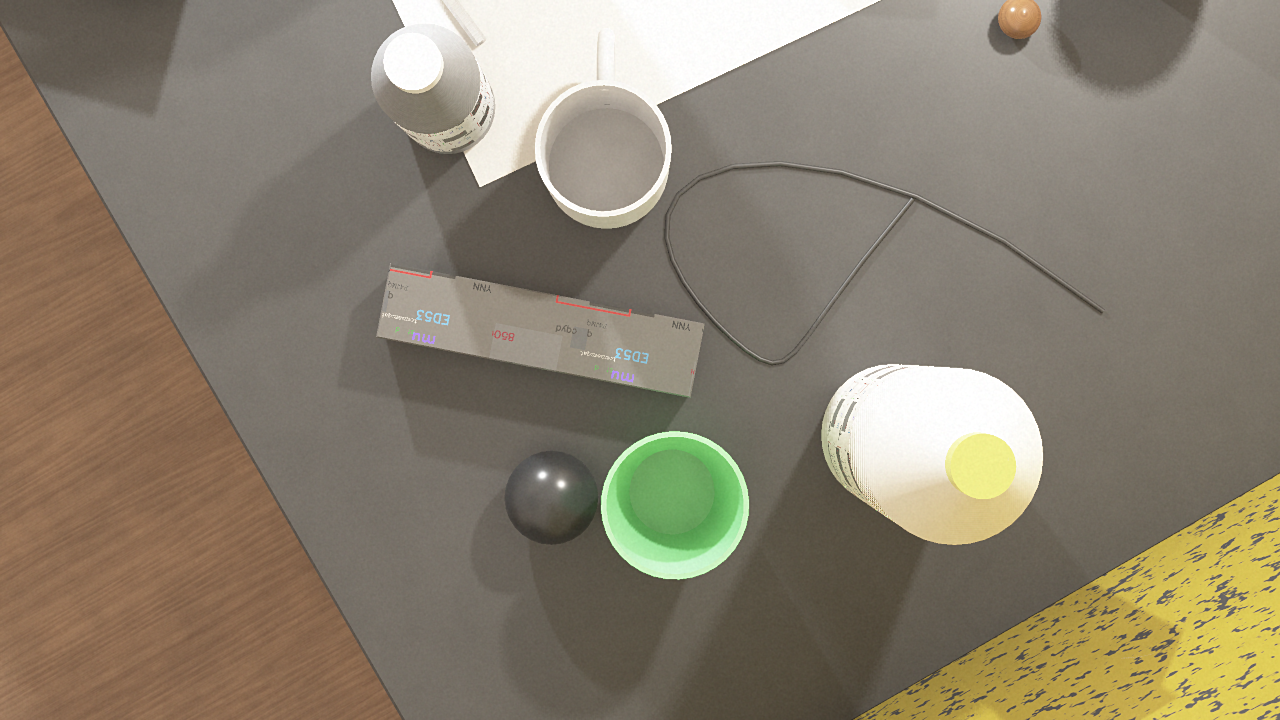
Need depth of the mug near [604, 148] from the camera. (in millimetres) approximately 1164 millimeters
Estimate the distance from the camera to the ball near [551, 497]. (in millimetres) approximately 1114 millimeters
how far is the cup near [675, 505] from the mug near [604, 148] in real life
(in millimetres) approximately 225 millimeters
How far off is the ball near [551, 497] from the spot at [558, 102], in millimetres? approximately 232 millimeters
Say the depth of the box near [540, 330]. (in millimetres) approximately 1127 millimeters
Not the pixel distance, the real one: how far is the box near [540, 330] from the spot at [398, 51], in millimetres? approximately 213 millimeters
